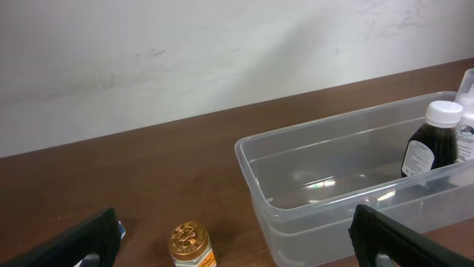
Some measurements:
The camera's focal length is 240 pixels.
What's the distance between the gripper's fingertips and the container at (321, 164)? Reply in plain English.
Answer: I'd put it at 27.2 centimeters.
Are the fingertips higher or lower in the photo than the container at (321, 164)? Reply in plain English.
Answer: In the photo, the fingertips appear lower than the container at (321, 164).
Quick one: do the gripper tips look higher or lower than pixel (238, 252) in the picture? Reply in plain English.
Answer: The gripper tips are higher in the picture.
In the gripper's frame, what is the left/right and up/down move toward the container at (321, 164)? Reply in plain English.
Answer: Shift 11.9 centimeters right and 11.5 centimeters down.
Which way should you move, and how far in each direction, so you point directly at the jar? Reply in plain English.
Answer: Roughly 4.6 centimeters left and 12.5 centimeters down.
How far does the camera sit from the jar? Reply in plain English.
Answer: About 23.2 centimeters.
